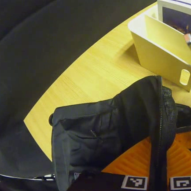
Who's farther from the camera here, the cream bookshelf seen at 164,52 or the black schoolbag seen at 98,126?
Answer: The black schoolbag.
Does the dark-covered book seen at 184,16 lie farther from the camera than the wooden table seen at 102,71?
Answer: No.
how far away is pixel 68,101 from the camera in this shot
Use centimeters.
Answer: 55.4 centimeters.
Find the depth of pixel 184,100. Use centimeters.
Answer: 36.9 centimeters.
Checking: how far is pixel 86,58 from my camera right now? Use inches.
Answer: 24.0 inches.
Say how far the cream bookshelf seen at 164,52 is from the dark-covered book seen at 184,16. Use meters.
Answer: 0.143 meters.
